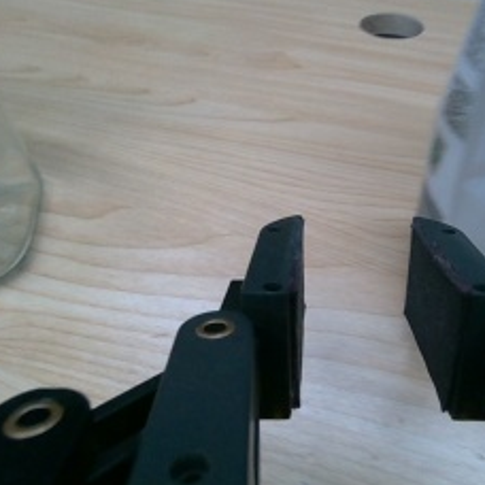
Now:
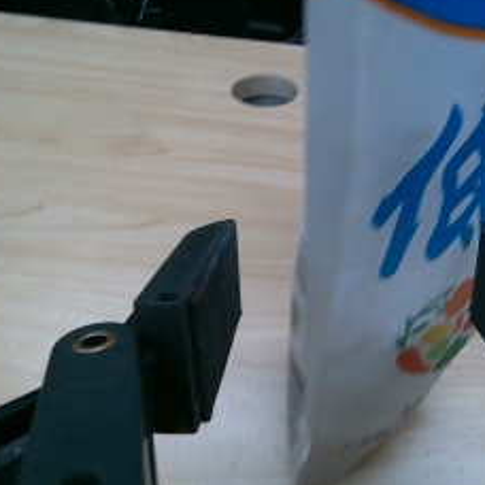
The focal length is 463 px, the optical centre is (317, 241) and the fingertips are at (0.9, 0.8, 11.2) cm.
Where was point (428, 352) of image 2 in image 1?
out of view
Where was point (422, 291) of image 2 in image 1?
out of view
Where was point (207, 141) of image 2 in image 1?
[337, 62]
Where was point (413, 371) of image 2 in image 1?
out of view
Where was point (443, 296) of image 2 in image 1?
out of view
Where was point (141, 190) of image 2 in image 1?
[278, 94]
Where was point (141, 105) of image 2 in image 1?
[278, 31]
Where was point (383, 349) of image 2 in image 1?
out of view
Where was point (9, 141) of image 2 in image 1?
[167, 51]
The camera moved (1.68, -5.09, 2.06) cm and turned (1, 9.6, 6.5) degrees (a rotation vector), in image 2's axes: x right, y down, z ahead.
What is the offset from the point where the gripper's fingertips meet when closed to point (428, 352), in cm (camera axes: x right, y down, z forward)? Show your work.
Match in image 1: out of view, so can't triangulate
Depth by eye ≈ 13.1 cm
Right of the camera = (x − centre x) × depth / focal length = (428 − 317) × 13.1 / 463 = 3.1 cm
Down from the camera = (y − centre y) × depth / focal length = (352 − 241) × 13.1 / 463 = 3.1 cm
Offset = (right, down, depth) − fingertips = (3.1, 3.1, 13.1) − (0.9, 0.8, 11.2) = (2.2, 2.3, 1.9) cm
Between the fingers? no
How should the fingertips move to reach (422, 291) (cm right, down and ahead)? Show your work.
Match in image 1: out of view, so can't triangulate
Depth by eye ≈ 11.2 cm
Right of the camera = (x − centre x) × depth / focal length = (422 − 317) × 11.2 / 463 = 2.5 cm
Down from the camera = (y − centre y) × depth / focal length = (291 − 241) × 11.2 / 463 = 1.2 cm
Offset = (right, down, depth) − fingertips = (2.5, 1.2, 11.2) − (0.9, 0.8, 11.2) = (1.6, 0.4, 0.0) cm
Between the fingers? yes
